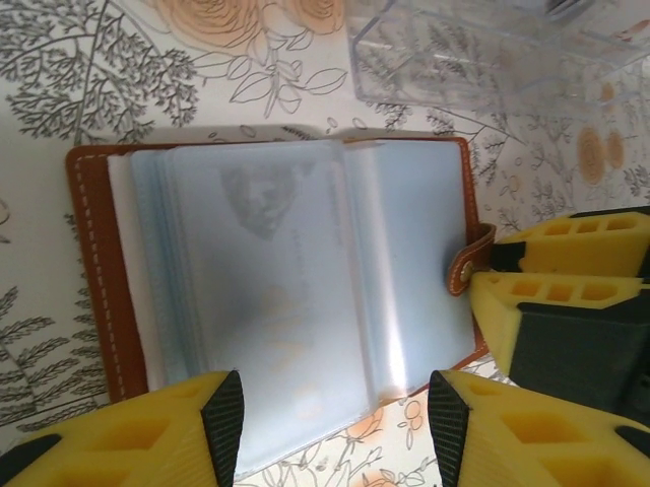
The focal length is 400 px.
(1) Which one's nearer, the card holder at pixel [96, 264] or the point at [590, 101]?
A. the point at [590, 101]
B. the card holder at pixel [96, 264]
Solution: B
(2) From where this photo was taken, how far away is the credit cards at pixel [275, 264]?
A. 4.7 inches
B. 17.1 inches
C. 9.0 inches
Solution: A
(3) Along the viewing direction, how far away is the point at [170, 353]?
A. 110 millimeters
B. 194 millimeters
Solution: A
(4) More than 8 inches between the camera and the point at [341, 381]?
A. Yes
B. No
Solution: B
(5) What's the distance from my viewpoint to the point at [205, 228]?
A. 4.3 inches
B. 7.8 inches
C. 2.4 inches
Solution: A
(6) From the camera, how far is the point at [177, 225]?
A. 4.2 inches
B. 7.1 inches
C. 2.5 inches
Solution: A
